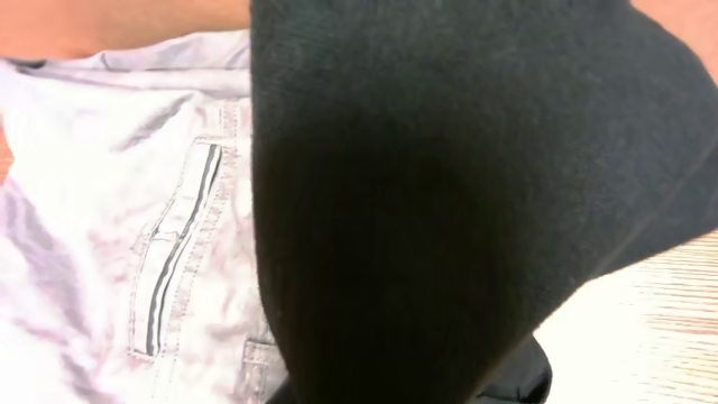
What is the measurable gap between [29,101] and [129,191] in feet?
0.286

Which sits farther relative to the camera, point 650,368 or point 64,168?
point 64,168

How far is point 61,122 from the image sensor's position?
253 mm

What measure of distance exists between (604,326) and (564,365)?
0.037 meters

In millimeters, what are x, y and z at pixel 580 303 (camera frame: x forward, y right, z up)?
(244, 148, -68)

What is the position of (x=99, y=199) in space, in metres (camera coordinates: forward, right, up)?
(0.264, -0.191, 0.003)

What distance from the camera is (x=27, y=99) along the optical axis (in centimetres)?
24.8

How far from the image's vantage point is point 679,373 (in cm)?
22.4

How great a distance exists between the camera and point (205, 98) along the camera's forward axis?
0.833 feet

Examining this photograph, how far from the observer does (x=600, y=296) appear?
0.244 metres

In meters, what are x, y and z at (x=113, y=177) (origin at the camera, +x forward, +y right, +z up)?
(0.261, -0.179, 0.018)

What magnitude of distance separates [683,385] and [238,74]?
343mm

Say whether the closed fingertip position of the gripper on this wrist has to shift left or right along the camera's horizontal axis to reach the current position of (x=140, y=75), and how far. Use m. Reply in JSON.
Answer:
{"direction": "left", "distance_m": 0.149}

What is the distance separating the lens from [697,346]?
0.227 meters

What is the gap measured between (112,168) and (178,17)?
116 mm

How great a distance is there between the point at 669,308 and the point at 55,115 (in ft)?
1.426

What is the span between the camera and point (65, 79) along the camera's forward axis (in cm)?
24.9

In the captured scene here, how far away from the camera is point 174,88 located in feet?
0.816

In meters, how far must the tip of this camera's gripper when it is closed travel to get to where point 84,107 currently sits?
0.264

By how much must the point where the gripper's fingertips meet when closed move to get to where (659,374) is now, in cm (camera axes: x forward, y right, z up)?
(13.0, 18.7, -7.3)

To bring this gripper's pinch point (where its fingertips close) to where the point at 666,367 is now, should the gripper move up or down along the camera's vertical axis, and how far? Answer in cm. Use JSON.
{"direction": "down", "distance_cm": 6.9}

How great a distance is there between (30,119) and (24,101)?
1.2cm

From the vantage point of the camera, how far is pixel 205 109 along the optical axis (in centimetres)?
25.6
